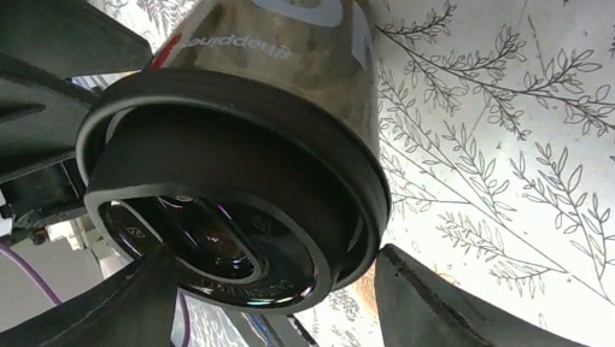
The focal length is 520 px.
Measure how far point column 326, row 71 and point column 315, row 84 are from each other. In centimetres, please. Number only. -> 0.9
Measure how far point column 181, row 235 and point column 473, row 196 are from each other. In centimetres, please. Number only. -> 11.0
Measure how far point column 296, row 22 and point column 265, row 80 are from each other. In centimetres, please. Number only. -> 3.1
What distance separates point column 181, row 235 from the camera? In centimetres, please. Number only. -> 13.9
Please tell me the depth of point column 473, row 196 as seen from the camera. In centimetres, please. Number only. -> 19.5
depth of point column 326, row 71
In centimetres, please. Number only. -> 13.8
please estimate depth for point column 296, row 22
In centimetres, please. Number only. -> 14.6
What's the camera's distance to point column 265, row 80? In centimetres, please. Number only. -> 12.4
